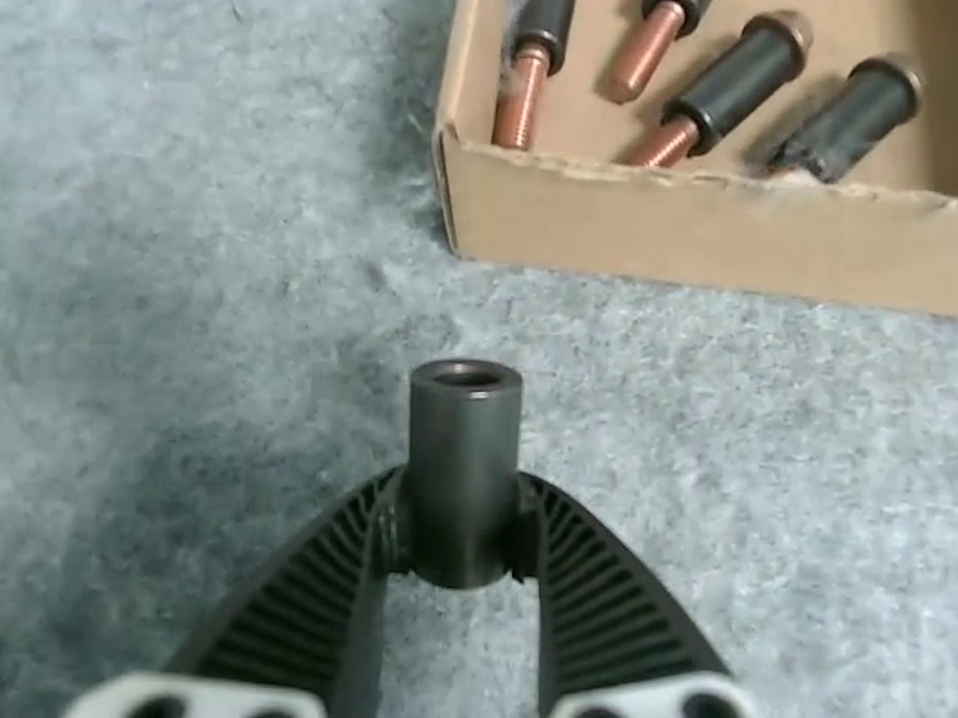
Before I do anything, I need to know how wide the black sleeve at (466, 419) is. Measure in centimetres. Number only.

1.8

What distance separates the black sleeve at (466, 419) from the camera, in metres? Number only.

0.104

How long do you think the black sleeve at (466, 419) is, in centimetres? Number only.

3.9

